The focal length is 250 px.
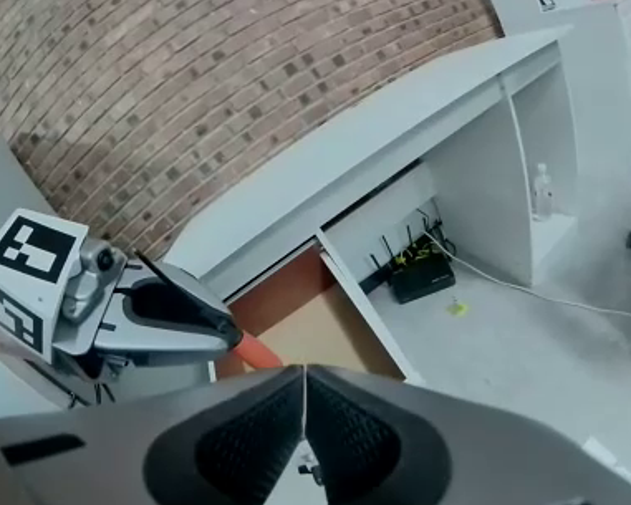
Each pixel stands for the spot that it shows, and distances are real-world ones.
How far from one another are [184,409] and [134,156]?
96.3 cm

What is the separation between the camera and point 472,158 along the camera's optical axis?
26.08 inches

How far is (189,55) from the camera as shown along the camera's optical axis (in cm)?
64.8

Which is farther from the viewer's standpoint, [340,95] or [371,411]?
[340,95]

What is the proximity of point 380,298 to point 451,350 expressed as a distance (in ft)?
1.313

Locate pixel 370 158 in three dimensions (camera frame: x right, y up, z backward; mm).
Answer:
(90, 154, -391)

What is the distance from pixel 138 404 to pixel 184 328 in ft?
0.413

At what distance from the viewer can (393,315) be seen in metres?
1.009

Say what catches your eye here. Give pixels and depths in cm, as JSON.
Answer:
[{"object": "drawer", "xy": [317, 330], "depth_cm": 49.9}, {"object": "orange handle", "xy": [254, 353], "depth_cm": 20.6}]

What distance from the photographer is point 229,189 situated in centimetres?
87.1

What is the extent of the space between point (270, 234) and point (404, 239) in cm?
85.2

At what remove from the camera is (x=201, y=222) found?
0.674 meters

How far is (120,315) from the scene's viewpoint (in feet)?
0.517

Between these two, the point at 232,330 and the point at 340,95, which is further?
the point at 340,95

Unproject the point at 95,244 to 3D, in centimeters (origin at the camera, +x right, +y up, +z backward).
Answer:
(-17.1, 0.4, -15.7)

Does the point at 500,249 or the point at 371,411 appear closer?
the point at 371,411

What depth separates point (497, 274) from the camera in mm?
865

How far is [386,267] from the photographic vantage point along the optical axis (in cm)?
114.4
